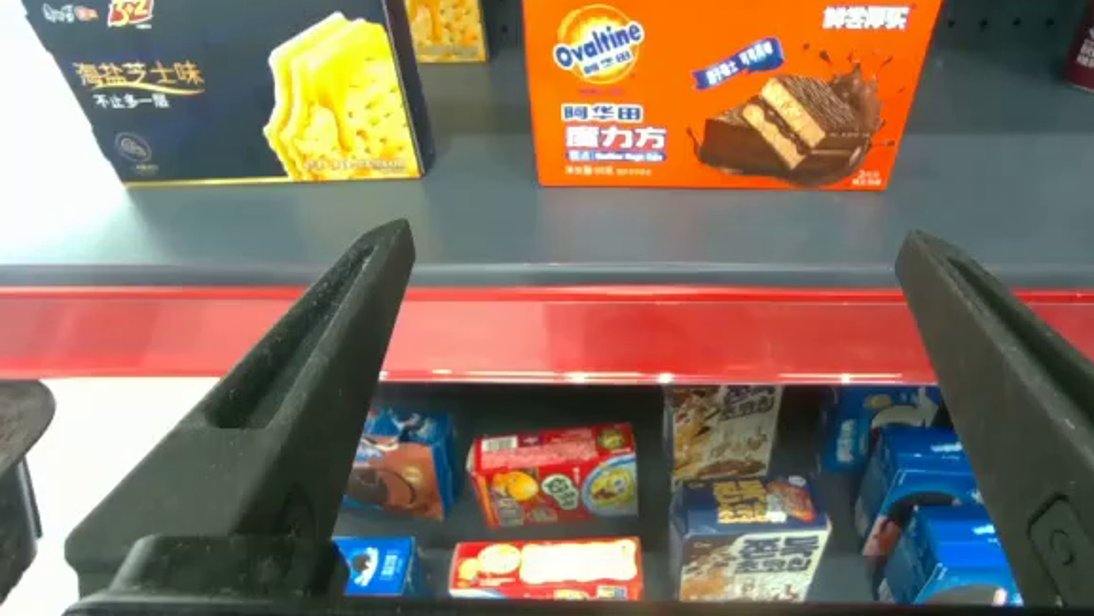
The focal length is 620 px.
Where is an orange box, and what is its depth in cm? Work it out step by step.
Position in the image: (723, 69)
Edges: (528, 73), (918, 73)
Size in pixels = 918 - 528 = 390 px
Physical size ≈ 16.8 cm
Depth = focal length · physical size / size in pixels = 620 · 16.8 / 390 = 26.7 cm
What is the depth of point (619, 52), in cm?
26.6
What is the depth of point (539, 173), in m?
0.302
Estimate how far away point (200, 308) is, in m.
0.250
